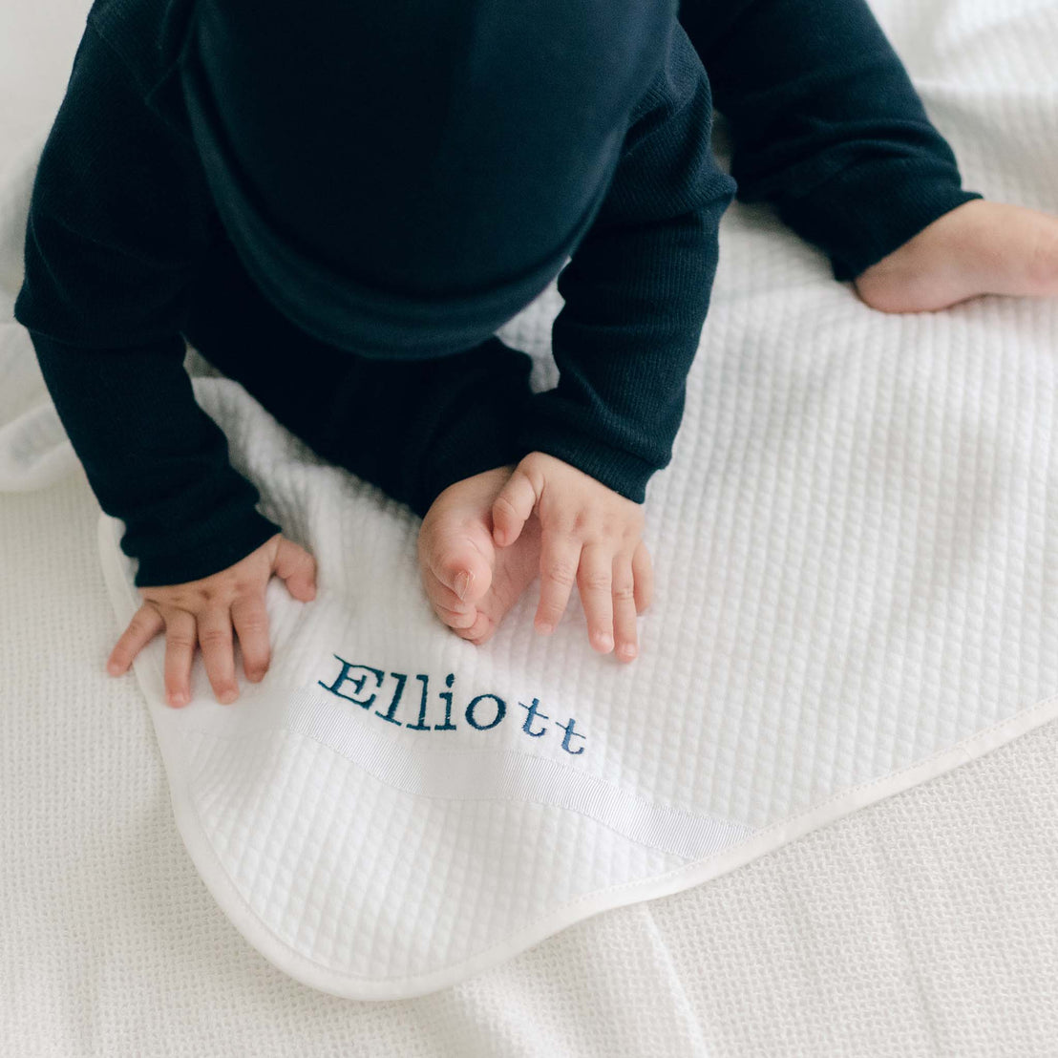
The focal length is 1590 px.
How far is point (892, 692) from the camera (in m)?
0.56
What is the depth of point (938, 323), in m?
0.63
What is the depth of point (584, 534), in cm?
57.8
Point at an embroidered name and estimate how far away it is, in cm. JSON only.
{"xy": [473, 711], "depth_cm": 56.3}
